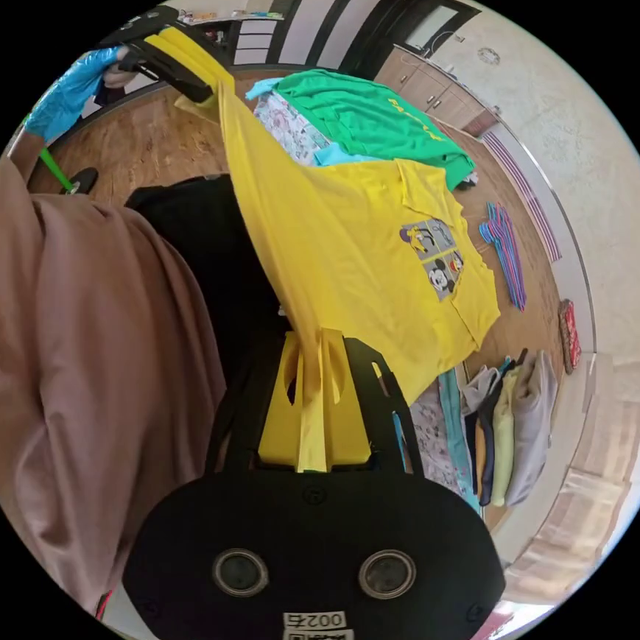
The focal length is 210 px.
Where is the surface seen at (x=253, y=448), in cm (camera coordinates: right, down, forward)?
(-2.1, 4.1, 5.6)

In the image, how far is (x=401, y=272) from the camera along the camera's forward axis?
0.352 metres

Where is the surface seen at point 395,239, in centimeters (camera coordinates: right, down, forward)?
(14.4, -15.3, 36.4)

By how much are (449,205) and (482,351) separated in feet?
1.322

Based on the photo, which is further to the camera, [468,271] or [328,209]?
[468,271]

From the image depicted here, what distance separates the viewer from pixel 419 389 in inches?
12.86

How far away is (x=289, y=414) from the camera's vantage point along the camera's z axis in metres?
0.069

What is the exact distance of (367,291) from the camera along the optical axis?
0.306 meters

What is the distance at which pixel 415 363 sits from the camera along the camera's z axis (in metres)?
0.324

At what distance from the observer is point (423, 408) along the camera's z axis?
50.8cm

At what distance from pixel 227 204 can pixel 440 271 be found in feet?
1.335

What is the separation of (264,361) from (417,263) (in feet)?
1.234

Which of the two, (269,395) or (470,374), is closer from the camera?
(269,395)

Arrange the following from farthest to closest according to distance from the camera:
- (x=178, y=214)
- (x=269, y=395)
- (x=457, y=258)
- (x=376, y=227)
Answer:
(x=457, y=258) > (x=376, y=227) > (x=178, y=214) > (x=269, y=395)

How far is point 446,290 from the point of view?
389 mm

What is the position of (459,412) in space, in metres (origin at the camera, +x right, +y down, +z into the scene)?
(0.334, 0.212, 0.393)

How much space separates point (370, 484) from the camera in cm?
4.4

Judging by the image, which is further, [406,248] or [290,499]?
[406,248]

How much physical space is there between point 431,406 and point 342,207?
513 millimetres

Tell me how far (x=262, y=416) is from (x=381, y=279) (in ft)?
1.010

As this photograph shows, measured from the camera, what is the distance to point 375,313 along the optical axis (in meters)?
0.303

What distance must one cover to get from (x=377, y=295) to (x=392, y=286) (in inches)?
1.74

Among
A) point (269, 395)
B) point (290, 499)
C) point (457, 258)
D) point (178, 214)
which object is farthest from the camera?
point (457, 258)
